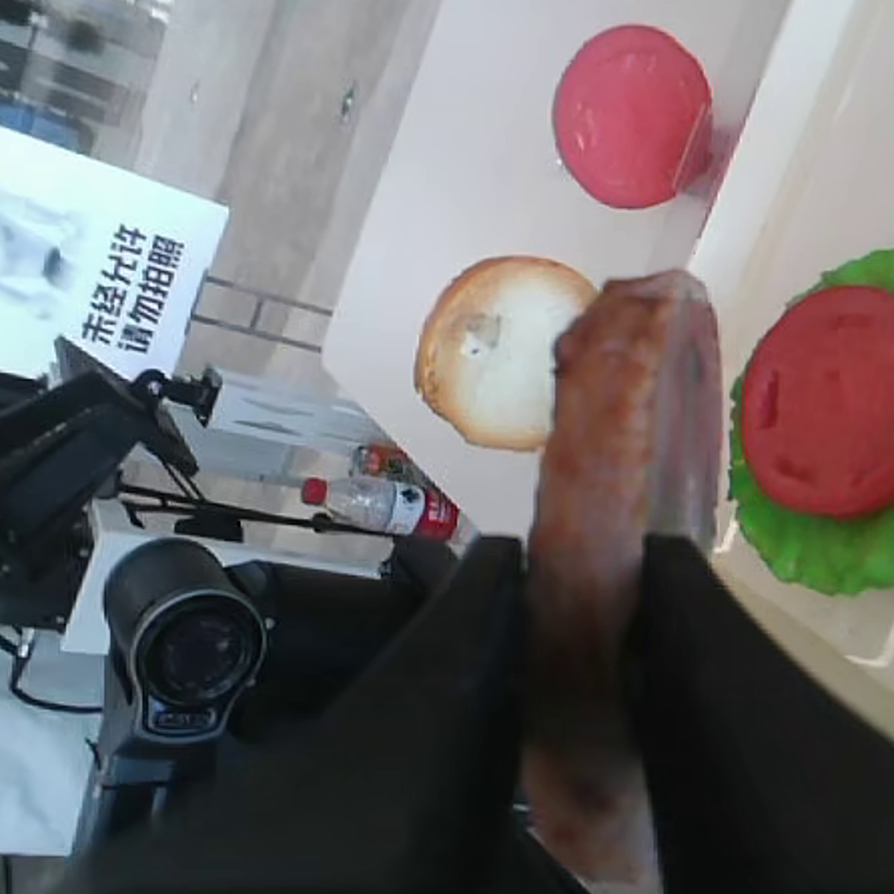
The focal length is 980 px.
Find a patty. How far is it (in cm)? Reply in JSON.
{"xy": [616, 433], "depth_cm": 11.2}
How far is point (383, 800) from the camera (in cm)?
6.5
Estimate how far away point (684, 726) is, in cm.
8.5
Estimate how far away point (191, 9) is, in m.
4.40
